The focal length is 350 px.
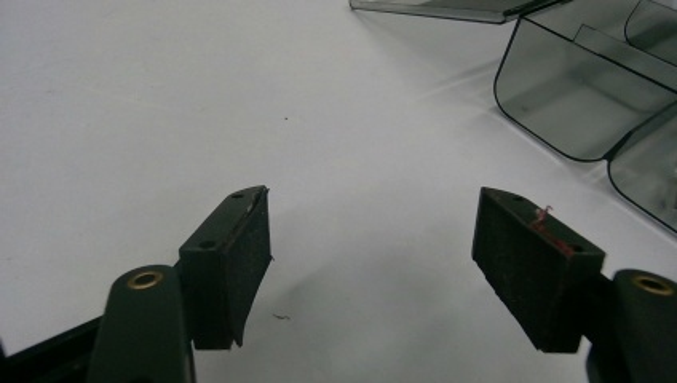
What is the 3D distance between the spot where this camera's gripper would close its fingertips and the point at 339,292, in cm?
2.8

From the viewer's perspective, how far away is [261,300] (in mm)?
114

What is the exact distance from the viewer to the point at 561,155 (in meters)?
0.157

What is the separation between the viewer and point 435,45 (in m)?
0.213

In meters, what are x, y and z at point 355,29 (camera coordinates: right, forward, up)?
(0.011, 0.223, 0.105)

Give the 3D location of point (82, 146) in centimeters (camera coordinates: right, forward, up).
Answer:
(-11.6, 15.6, 2.1)

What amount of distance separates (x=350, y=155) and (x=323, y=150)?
0.012 meters

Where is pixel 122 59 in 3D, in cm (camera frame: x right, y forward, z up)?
(-12.5, 19.8, 7.6)

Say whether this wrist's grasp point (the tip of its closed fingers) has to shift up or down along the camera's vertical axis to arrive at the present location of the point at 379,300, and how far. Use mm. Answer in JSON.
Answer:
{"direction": "down", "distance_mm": 29}

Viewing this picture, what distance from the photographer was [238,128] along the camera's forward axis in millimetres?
164

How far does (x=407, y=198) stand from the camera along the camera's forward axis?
140mm

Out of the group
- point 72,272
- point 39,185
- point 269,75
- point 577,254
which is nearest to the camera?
point 577,254

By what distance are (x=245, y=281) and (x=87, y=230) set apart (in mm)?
91

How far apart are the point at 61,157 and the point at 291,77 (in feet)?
0.374

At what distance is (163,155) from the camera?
0.502ft

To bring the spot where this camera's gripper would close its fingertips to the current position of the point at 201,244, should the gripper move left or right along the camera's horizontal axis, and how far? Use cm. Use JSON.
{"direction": "left", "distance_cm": 3.6}

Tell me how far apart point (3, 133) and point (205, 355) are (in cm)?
14.9

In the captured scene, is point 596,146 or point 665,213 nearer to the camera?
point 665,213

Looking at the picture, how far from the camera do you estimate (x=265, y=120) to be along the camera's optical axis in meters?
0.168

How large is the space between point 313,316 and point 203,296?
53 mm

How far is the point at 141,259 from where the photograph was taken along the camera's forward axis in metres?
0.122

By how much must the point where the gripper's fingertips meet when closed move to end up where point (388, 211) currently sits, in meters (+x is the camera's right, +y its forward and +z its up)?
(0.010, 0.023, 0.000)

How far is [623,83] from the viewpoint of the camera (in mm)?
131

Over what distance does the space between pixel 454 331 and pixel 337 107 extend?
0.377 feet

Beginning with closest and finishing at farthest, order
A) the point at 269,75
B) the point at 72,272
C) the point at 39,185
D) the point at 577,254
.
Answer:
the point at 577,254 → the point at 72,272 → the point at 39,185 → the point at 269,75

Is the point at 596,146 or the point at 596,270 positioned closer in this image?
the point at 596,270

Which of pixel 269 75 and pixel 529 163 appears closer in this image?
pixel 529 163
